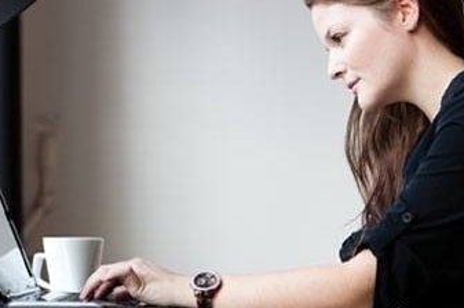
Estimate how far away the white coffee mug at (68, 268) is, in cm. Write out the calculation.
Edge pixels: (31, 264), (100, 264)
True size ≈ 10.7 cm
Apparent size = 100 − 31 = 69 px
Focal length ≈ 1070 px
Depth = focal length × true size / apparent size = 1070 × 10.7 / 69 = 165.9 cm
